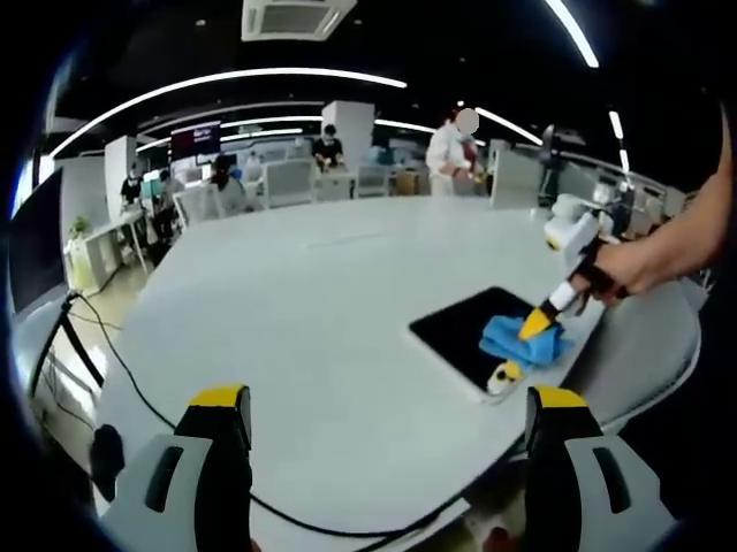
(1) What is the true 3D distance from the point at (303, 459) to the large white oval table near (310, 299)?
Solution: About 11 inches, straight-line.
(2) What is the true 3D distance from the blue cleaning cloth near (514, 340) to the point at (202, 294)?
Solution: About 22 inches, straight-line.
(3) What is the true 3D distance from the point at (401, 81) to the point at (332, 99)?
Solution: About 67 inches, straight-line.
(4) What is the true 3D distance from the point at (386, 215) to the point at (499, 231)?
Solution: About 18 inches, straight-line.
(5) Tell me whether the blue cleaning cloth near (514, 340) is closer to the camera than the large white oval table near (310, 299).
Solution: Yep
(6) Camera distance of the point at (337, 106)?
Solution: I'd say 160 inches.
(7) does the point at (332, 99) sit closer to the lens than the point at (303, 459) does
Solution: Nope
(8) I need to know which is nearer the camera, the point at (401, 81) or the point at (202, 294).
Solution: The point at (202, 294) is closest.
